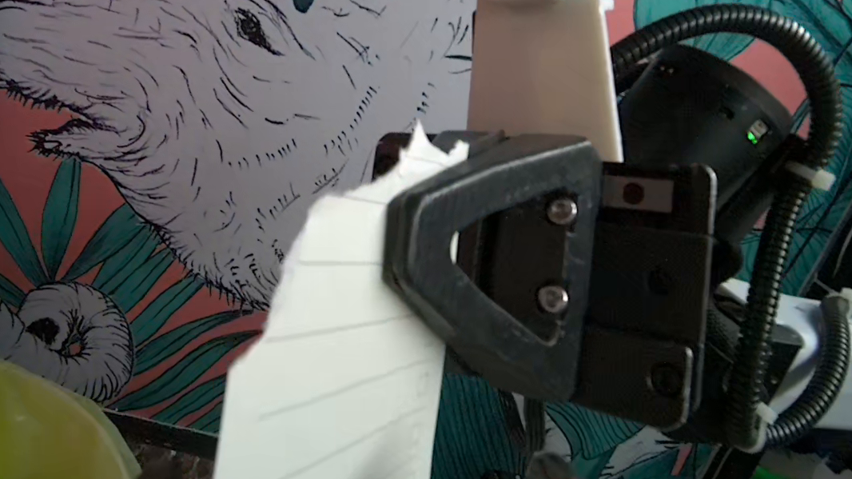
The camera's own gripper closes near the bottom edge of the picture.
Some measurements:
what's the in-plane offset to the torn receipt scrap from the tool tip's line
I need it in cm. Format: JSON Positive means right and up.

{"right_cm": -0.5, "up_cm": 0.3}

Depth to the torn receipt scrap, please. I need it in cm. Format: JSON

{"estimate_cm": 9.3}

